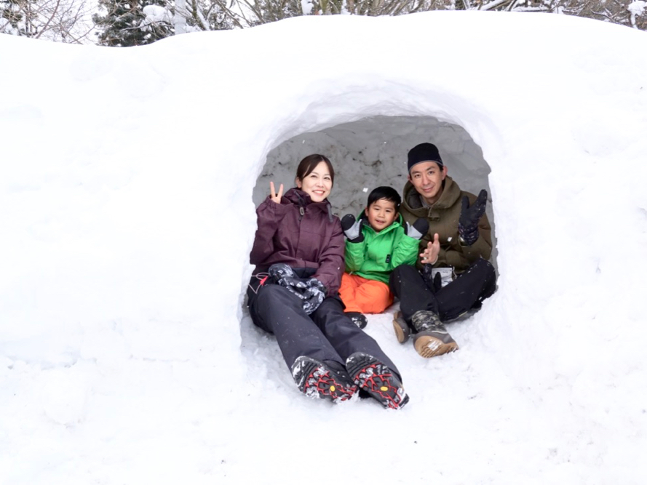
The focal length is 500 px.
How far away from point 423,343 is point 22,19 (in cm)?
1083

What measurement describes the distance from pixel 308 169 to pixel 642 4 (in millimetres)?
8242

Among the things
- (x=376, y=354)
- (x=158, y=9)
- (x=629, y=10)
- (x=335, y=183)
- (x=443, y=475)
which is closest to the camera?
(x=443, y=475)

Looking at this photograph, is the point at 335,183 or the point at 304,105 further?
the point at 335,183

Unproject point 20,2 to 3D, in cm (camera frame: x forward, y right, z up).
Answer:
(886, -538, 426)

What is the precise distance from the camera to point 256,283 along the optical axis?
116 inches

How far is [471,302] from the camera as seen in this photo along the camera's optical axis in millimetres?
3193

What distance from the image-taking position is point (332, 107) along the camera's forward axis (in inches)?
126

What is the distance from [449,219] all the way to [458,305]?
68 centimetres

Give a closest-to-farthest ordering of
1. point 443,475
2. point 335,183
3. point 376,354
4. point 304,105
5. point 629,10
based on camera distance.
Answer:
point 443,475
point 376,354
point 304,105
point 335,183
point 629,10

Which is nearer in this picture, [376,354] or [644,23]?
[376,354]

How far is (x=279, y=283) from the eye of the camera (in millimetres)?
2908

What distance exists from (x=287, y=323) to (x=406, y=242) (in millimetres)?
1256

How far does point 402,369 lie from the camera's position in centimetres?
285

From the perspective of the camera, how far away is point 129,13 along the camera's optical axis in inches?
386

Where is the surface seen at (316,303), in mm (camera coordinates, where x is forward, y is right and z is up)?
(2924, -38, -361)

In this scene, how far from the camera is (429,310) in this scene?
307 cm

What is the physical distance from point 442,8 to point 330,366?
731cm

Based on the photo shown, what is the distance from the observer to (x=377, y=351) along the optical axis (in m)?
2.48

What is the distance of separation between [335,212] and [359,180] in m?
0.42

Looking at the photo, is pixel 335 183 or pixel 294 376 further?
pixel 335 183

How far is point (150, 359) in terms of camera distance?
231 centimetres

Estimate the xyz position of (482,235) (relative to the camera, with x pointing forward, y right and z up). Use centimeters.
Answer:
(342, 111, 4)
